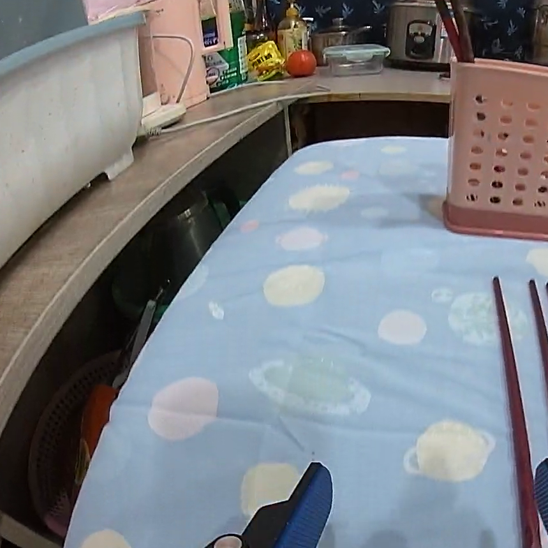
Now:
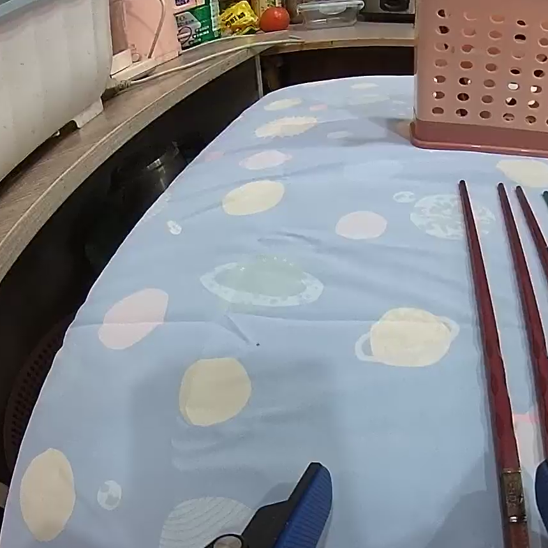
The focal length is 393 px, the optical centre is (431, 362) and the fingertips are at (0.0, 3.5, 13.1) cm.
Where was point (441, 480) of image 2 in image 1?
out of view
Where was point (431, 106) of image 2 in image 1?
[466, 193]
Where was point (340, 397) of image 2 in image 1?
[389, 506]
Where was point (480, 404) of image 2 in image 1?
[512, 516]
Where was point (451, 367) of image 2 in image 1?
[488, 481]
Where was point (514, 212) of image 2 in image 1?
[544, 312]
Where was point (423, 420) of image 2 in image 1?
[464, 530]
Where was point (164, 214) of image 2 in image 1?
[204, 293]
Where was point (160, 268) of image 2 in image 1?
[206, 355]
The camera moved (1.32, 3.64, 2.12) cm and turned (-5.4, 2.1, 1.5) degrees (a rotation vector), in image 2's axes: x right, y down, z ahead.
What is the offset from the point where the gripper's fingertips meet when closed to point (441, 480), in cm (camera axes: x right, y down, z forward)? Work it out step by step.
Match in image 1: out of view, so can't triangulate
Estimated depth ≈ 13.5 cm
Right of the camera ≈ 0.4 cm
Down from the camera ≈ 4.2 cm
Offset = (right, down, depth) − fingertips = (0.4, 4.2, 13.5) − (0.0, 3.5, 13.1) = (0.4, 0.7, 0.4) cm
Between the fingers? yes
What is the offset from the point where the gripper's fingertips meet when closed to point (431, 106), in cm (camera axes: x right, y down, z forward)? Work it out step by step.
Match in image 1: (466, 193)
Lens distortion: too large to triangulate
Estimated depth ≈ 26.0 cm
Right of the camera ≈ 0.0 cm
Down from the camera ≈ -19.9 cm
Offset = (right, down, depth) − fingertips = (0.0, -19.9, 26.0) − (0.0, 3.5, 13.1) = (0.0, -23.4, 12.9) cm
Between the fingers? no
